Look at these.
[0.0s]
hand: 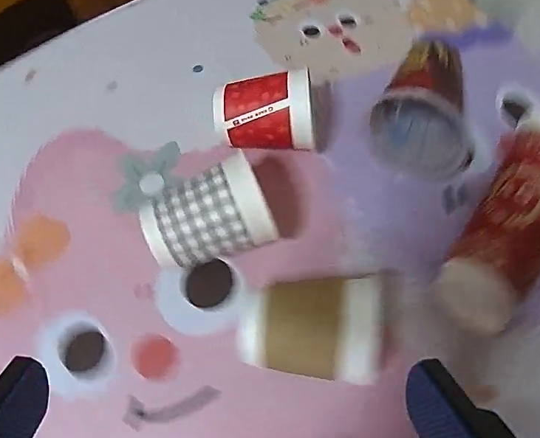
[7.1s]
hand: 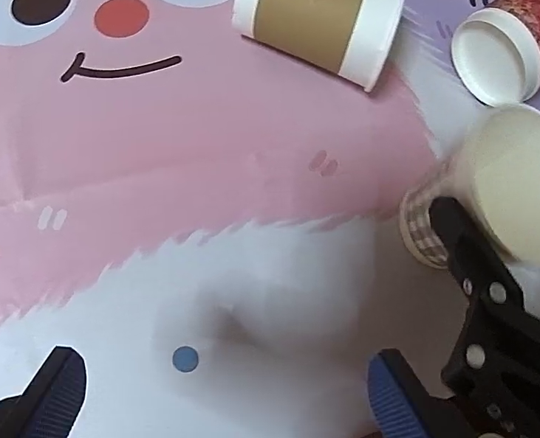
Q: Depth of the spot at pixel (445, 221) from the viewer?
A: 17.5 centimeters
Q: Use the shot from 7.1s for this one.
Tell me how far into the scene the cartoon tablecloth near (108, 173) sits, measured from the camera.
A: 22.7 centimeters
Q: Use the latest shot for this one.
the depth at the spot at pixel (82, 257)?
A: 21.4 centimeters
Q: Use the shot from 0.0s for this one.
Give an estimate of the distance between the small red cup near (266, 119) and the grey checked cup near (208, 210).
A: 9.3 centimeters
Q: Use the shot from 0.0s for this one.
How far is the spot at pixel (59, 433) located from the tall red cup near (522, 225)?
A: 37.4 centimeters
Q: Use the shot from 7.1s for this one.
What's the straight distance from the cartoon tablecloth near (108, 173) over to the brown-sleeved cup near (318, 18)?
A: 13.7 centimeters
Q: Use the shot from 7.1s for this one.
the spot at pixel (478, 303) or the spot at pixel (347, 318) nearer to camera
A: The spot at pixel (478, 303)
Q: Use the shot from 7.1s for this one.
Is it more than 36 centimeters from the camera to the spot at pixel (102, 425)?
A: No
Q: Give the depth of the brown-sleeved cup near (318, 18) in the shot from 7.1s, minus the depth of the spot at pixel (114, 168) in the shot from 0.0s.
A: -18.0 centimeters
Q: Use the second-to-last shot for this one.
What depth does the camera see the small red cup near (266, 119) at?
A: 35.1 centimeters
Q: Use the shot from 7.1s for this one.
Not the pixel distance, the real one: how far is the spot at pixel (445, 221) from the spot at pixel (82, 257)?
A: 17.1 centimeters
